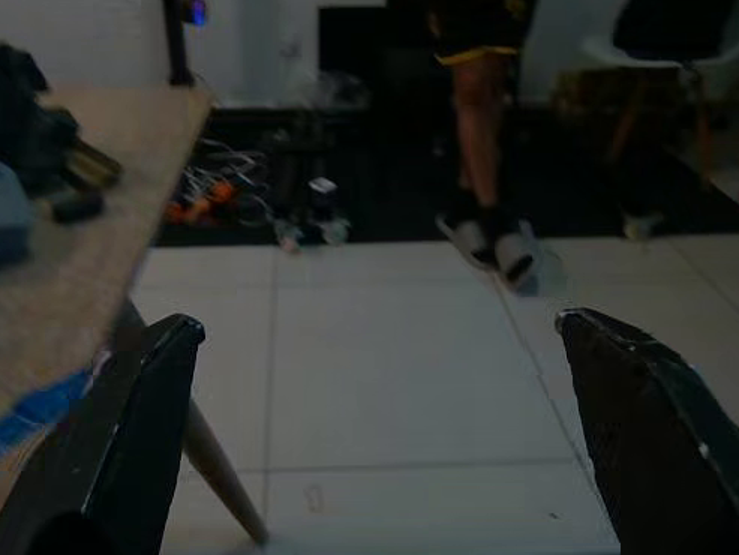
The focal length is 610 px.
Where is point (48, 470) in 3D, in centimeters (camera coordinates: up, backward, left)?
(-2.1, -6.7, 3.5)

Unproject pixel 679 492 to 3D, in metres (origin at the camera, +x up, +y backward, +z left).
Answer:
(-0.026, -0.077, -0.037)

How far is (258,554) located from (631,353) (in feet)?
3.351

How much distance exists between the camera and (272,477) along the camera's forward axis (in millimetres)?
1114

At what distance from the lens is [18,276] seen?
0.345 meters

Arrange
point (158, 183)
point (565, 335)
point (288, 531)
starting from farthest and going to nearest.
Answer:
point (288, 531) > point (158, 183) > point (565, 335)

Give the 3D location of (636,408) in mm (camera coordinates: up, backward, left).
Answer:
(-18, -86, -36)

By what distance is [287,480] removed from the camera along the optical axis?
3.636 feet

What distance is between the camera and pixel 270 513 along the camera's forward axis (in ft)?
3.450

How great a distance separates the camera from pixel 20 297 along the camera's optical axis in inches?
12.97

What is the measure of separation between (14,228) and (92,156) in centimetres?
12.8

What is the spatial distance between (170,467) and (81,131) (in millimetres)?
501

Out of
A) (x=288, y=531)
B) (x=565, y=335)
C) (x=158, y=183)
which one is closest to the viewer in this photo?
(x=565, y=335)

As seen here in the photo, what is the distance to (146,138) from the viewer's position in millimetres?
509

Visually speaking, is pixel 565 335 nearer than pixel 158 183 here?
Yes

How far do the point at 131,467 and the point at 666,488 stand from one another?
0.216 feet

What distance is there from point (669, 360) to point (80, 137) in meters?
0.520

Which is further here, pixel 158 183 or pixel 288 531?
pixel 288 531

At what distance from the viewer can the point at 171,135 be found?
1.701ft

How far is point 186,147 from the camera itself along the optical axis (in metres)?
0.502

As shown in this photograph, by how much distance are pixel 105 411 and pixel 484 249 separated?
1577 mm

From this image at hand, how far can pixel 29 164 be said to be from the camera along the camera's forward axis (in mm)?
417
